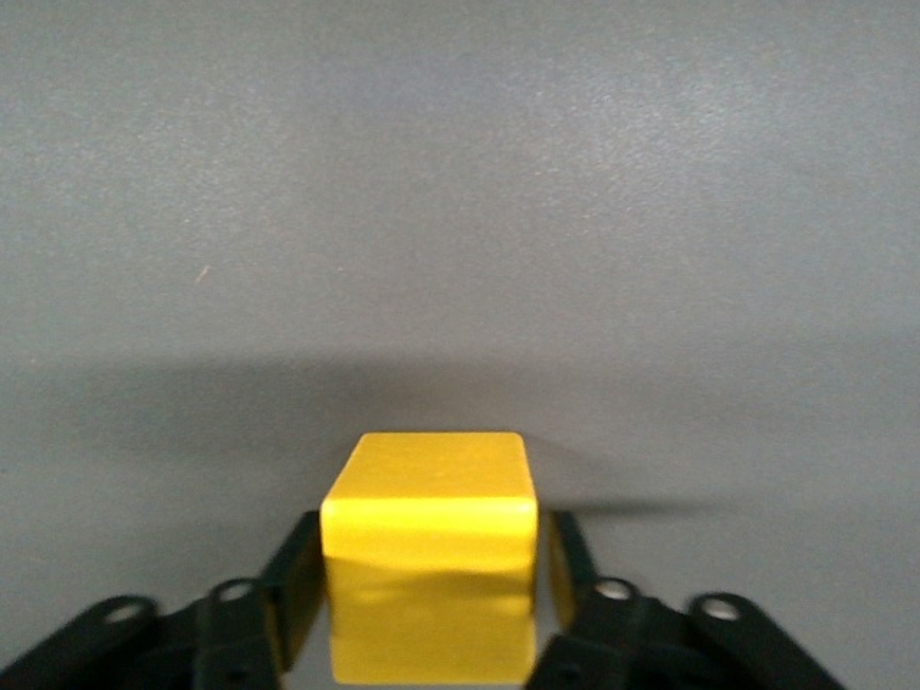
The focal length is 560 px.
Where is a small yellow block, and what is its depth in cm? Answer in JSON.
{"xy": [430, 555], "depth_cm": 12.5}
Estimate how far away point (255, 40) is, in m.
0.156
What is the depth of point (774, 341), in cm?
16.9
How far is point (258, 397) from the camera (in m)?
0.170
